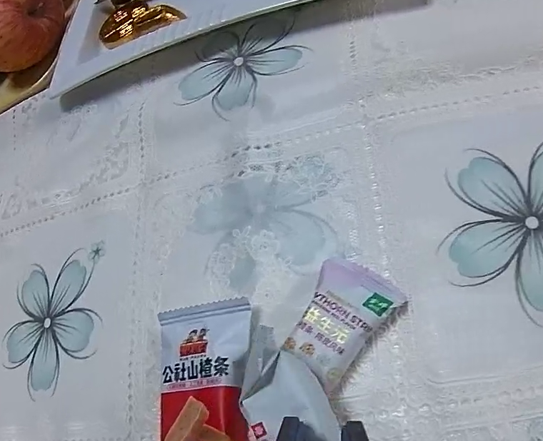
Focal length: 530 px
For point (525, 372) versus point (78, 291), closer to the camera is point (525, 372).
In this image, the depth of point (110, 292) is roughly 26.9 centimetres.
Point (525, 372) lies at a distance from point (110, 292) of about 20.2 centimetres.
Comparing how far point (459, 340) and point (150, 436) are from the camera, the nearer is point (459, 340).
Going straight from point (441, 397) to point (459, 340) covers 2.3 centimetres.
In camera coordinates, point (524, 164) has a depth of 21.0 centimetres.
The direct distance between point (524, 164) and point (78, 291) works out to 23.3 centimetres.
